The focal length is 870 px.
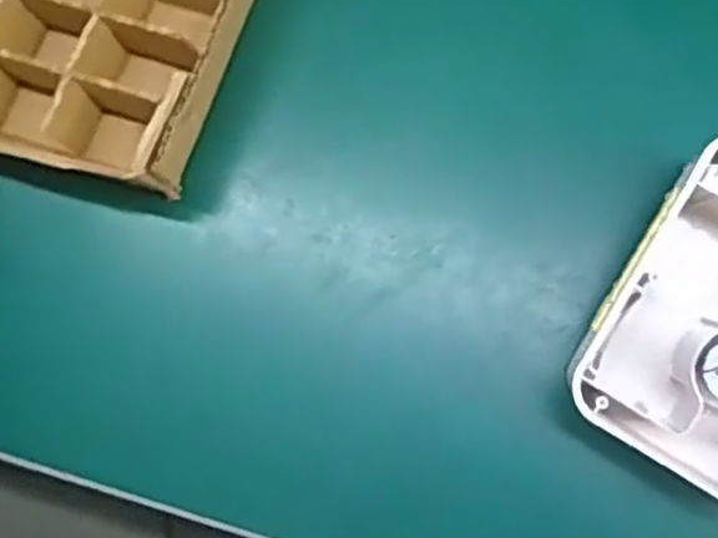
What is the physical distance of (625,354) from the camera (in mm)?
360

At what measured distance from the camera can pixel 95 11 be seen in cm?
37.1

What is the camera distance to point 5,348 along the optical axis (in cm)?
47.3

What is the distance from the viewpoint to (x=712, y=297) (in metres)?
0.354

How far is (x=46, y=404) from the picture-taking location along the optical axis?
48.1 cm

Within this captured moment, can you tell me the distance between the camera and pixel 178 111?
35.7 cm

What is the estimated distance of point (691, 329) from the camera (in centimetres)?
35.3

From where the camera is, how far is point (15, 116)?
407 millimetres

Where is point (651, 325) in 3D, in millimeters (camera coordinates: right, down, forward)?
(125, 23, 358)

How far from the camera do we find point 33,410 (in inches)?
18.91
